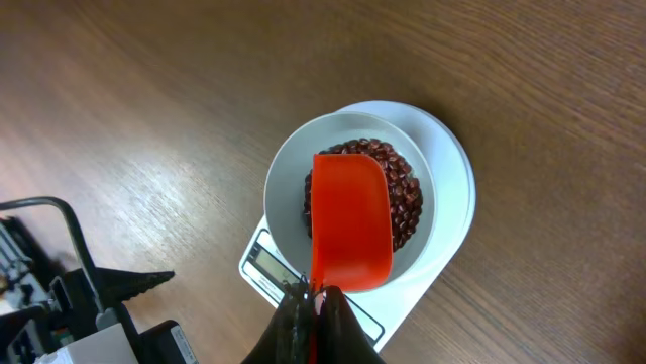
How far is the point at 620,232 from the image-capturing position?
229 mm

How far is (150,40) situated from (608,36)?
45.9cm

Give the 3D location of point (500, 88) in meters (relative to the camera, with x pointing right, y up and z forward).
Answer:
(0.144, 0.074, 0.260)

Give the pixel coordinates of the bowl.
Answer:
[275, 192]

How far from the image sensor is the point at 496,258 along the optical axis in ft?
0.849

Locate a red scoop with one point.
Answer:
(350,216)

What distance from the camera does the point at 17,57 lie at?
0.517m

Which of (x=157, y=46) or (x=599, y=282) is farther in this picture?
(x=157, y=46)

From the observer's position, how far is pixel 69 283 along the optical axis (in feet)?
0.661

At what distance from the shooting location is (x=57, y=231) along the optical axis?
0.472 meters

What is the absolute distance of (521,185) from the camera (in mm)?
253

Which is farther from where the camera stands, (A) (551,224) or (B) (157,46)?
(B) (157,46)

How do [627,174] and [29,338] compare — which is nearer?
[29,338]

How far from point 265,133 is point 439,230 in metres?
0.195

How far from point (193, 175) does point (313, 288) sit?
12.73 inches

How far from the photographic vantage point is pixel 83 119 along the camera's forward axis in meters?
0.454

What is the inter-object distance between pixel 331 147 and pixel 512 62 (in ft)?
0.517

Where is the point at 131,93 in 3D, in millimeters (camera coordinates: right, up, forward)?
(-242, 113, 418)

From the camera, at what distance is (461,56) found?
271mm
